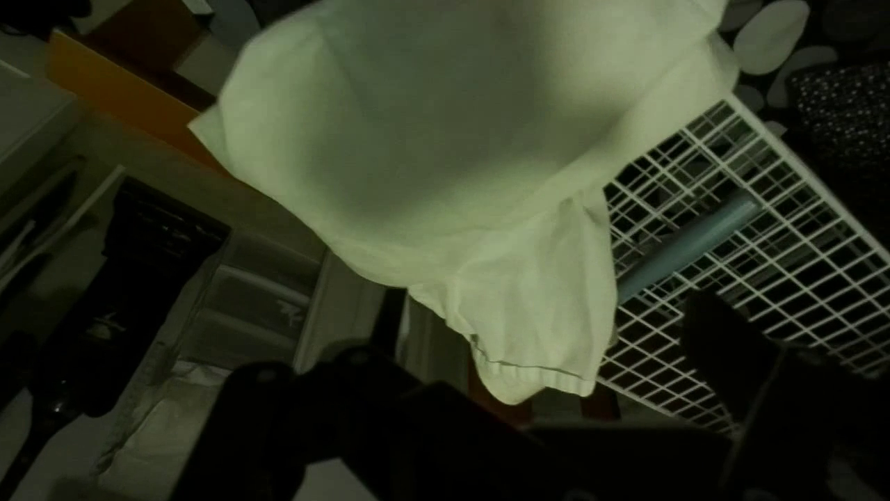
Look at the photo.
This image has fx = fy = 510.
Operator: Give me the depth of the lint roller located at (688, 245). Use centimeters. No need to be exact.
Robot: 34 cm
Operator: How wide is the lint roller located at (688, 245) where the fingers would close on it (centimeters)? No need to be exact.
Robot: 2 cm
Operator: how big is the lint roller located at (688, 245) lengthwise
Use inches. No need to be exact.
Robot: 4 in
